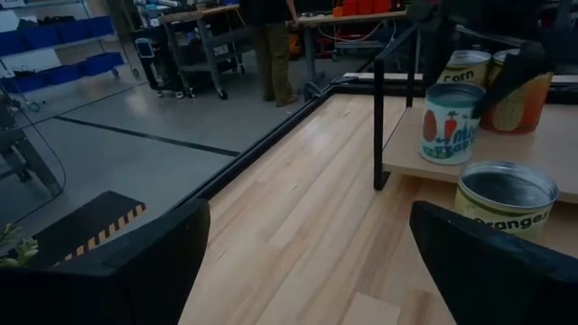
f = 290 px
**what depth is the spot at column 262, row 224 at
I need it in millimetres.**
385 mm

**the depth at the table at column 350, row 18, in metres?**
2.888 m

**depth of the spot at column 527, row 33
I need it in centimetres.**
27.9 cm

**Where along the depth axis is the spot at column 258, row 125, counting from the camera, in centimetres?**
281.9 cm

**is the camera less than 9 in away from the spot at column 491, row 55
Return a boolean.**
False

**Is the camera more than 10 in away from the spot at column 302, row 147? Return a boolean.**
True

